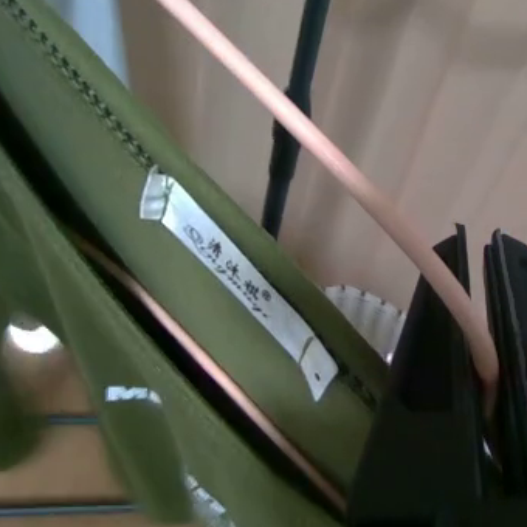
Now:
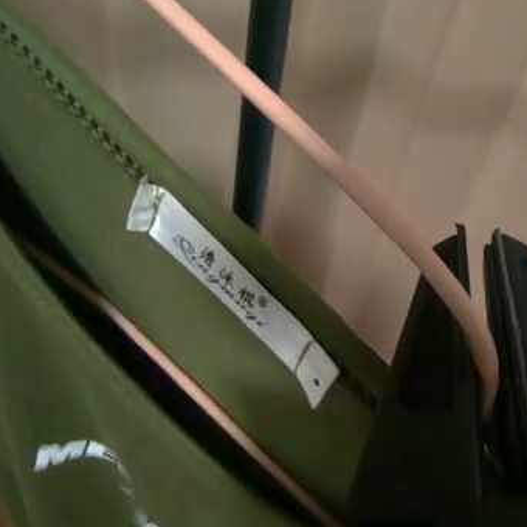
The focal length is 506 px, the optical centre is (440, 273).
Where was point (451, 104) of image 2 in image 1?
[479, 41]
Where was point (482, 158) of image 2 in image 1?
[502, 99]
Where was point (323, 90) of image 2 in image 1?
[369, 15]
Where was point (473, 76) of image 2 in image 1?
[500, 16]
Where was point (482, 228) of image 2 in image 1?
[497, 170]
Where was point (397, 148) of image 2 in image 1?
[428, 79]
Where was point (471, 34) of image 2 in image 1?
out of view
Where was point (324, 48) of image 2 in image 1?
out of view
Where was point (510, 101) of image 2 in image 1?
out of view
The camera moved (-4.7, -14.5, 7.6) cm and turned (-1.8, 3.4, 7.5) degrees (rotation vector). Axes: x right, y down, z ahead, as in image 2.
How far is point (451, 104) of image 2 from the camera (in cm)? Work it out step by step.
In image 1: (479, 41)
Lens distortion: small
Corrected for the turn = (479, 41) rotated by (1.8, -3.4, -7.5) degrees = (417, 21)
Parallax in y = 21 − 104 = -83 px
Pixels from centre = 21 − 273 = -252 px
Depth = (focal length × move down − pixels from centre × move ahead) / parallax = (506 × (-14.5) − (-252) × 7.6) / (-83) = (-7337 − (-1915.2)) / (-83) = -5421.8 / (-83) = 65.3 cm
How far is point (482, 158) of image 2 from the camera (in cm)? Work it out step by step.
In image 1: (502, 99)
Lens distortion: small
Corrected for the turn = (502, 99) rotated by (1.8, -3.4, -7.5) degrees = (448, 77)
Parallax in y = 77 − 158 = -81 px
Pixels from centre = 77 − 273 = -196 px
Depth = (focal length × move down − pixels from centre × move ahead) / parallax = (506 × (-14.5) − (-196) × 7.6) / (-81) = (-7337 − (-1489.6)) / (-81) = -5847.4 / (-81) = 72.2 cm
